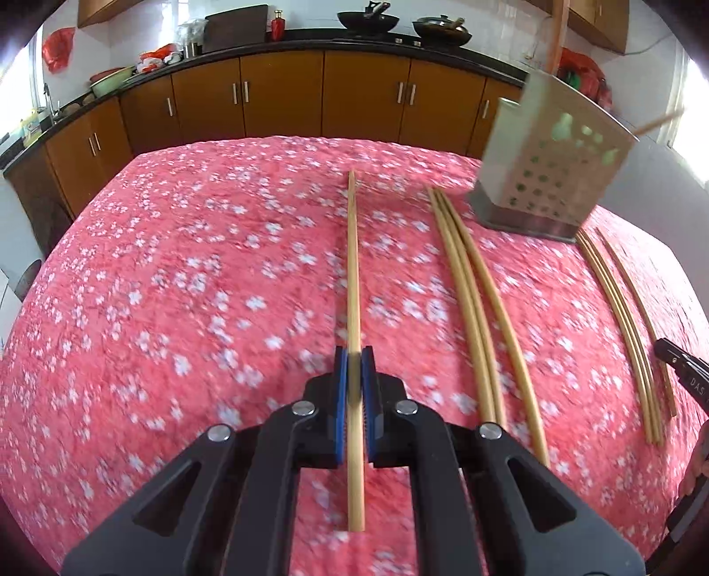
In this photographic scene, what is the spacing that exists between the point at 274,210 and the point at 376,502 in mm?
203

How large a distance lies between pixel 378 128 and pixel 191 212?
4.001 feet

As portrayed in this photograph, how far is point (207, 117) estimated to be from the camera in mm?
1005

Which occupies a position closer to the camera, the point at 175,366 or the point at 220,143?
the point at 175,366

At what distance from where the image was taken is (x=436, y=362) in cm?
13.5

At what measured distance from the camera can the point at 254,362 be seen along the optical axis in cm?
12.6

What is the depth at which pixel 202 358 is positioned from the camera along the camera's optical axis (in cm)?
12.3

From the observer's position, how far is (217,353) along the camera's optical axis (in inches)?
4.97

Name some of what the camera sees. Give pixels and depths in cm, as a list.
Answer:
- smooth round bamboo chopstick [352, 275]: 16.1 cm
- perforated square utensil holder [550, 169]: 16.0 cm

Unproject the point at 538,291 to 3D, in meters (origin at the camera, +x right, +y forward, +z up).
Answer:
(0.140, 0.173, -0.001)

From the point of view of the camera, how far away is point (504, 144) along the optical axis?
0.555 feet

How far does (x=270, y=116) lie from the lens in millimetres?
1064

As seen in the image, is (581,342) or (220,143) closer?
(581,342)

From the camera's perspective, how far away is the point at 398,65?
0.891 metres

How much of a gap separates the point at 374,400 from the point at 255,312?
3.65 inches

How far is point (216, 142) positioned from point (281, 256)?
242 mm

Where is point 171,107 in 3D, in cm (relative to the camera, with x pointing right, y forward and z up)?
(-92.1, 90.9, 92.3)

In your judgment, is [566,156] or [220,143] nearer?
[566,156]
